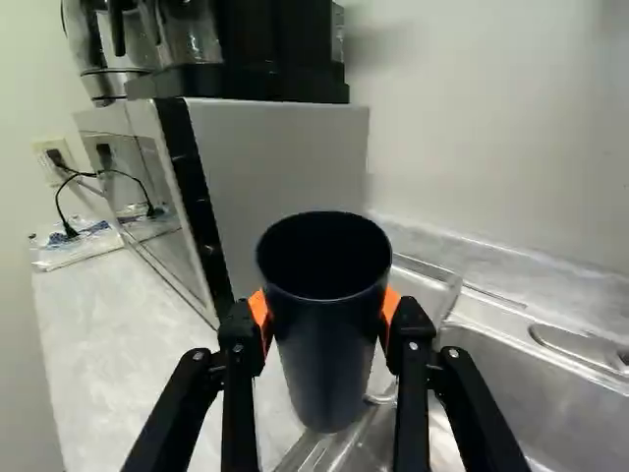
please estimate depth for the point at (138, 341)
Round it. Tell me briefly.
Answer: It's roughly 37 centimeters from the lens.
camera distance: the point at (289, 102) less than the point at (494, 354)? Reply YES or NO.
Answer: YES.
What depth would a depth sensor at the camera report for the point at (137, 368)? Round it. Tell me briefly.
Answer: The depth is 33 centimeters.
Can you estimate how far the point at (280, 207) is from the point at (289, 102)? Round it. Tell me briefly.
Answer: That's roughly 14 centimeters.
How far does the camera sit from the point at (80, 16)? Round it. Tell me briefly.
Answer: It's roughly 38 centimeters from the lens.
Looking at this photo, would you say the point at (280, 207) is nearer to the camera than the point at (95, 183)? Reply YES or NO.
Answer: YES.
